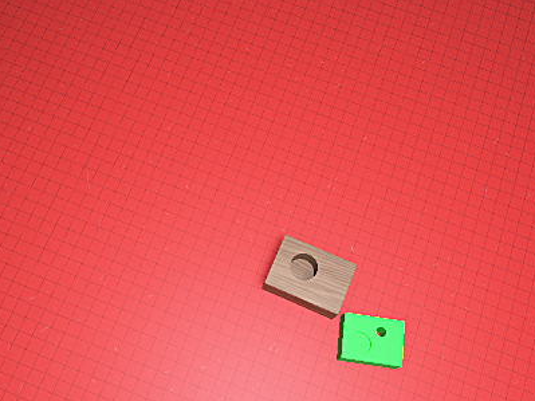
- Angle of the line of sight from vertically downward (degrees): 22°
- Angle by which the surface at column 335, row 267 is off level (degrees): 0°
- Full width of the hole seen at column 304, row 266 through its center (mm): 29 mm
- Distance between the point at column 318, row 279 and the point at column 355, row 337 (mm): 68 mm
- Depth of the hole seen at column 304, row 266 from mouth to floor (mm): 21 mm
